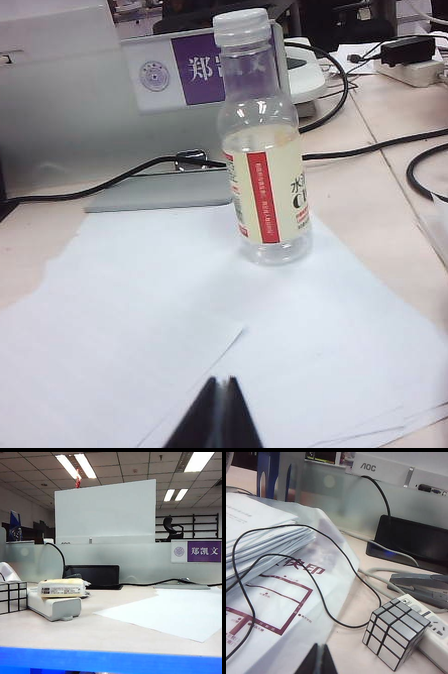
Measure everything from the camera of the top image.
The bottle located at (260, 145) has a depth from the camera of 35 cm.
